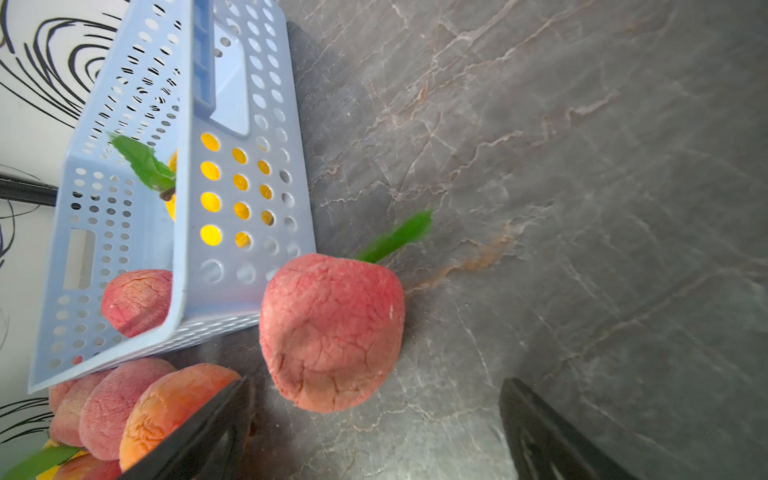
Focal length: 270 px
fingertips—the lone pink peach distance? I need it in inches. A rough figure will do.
1 in
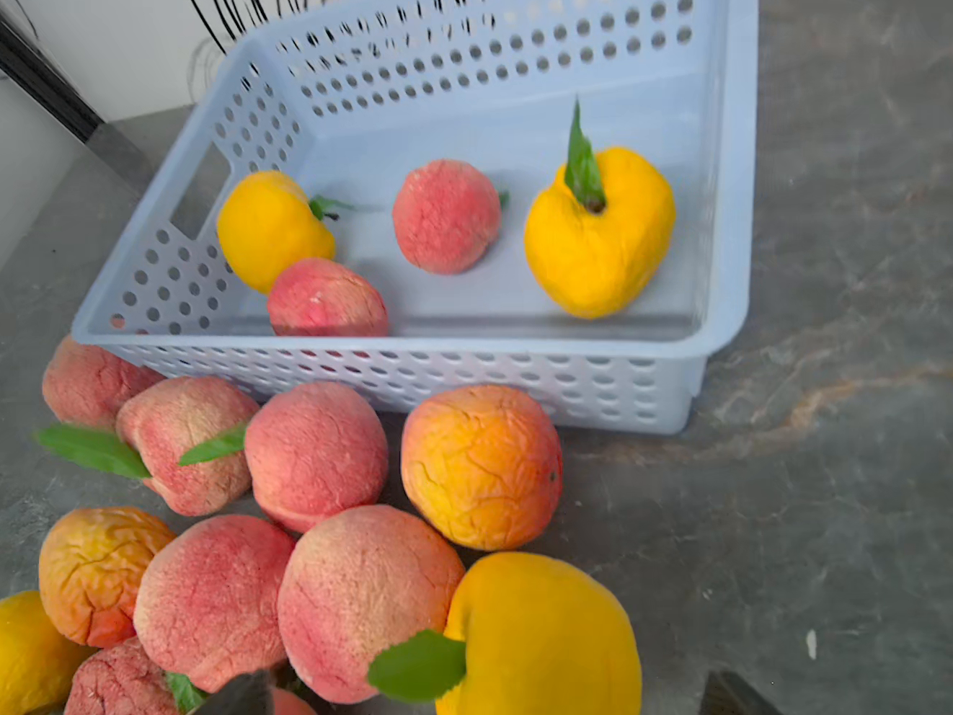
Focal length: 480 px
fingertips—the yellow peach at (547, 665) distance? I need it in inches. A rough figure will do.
2 in
